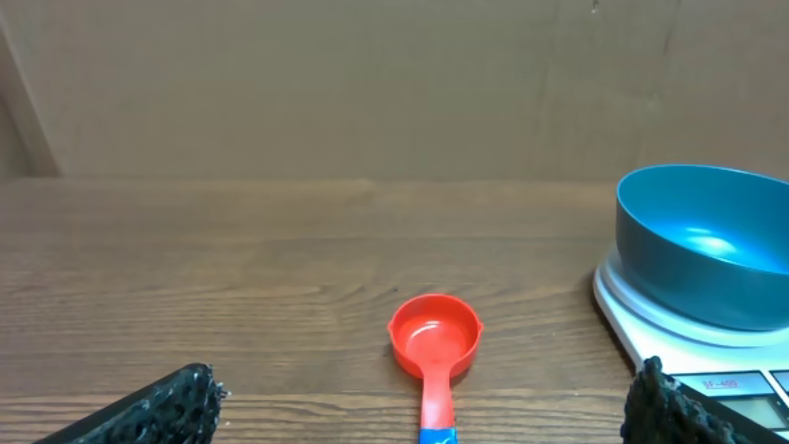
In the approach direction, what's the distance between the fingertips and the bowl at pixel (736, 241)? Reply in plain English.
About 11 inches.
how much to nudge the hand left or right for the bowl
Reply in plain English.
Roughly 11 inches to the right for the bowl.
Would the gripper still be short of the white scale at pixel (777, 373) after advancing 10 inches in the direction it points?
no
gap between jaw tips and the scoop at pixel (435, 326)? Reply in plain English.
9 inches in a straight line.
